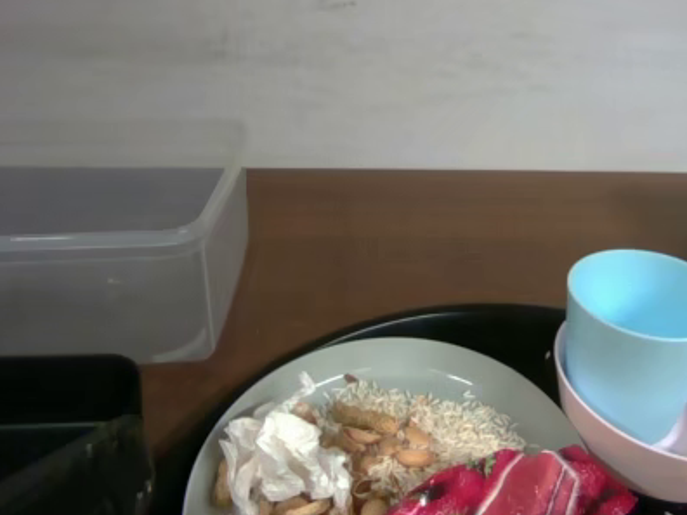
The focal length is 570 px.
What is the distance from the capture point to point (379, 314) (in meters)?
0.40

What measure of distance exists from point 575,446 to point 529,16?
43.5 centimetres

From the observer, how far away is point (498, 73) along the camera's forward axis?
0.56 meters

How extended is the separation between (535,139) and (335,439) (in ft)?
1.42

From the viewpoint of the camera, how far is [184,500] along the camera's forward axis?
0.26m

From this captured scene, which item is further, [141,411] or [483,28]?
[483,28]

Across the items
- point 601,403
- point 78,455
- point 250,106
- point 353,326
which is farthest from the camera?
point 250,106

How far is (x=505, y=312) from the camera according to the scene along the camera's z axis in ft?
1.20

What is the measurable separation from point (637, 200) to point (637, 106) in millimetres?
109

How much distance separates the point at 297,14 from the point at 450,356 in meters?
0.38

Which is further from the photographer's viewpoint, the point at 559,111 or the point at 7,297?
the point at 559,111

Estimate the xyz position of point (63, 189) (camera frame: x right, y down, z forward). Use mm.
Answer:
(-225, -56, 495)

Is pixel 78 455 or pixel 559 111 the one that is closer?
pixel 78 455

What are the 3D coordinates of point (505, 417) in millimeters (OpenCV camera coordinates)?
(90, 89, 305)

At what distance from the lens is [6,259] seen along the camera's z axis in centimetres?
31.0

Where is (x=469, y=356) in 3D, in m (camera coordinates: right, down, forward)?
(0.075, 0.059, 0.329)

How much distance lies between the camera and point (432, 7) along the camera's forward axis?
0.54m

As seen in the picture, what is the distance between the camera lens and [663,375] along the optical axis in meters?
0.24

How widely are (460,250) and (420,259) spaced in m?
0.04

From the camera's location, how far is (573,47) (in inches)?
21.24

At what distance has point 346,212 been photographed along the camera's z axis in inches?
21.11

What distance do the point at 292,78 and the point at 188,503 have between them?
0.43 metres

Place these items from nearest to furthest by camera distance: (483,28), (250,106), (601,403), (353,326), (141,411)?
(601,403) → (141,411) → (353,326) → (483,28) → (250,106)
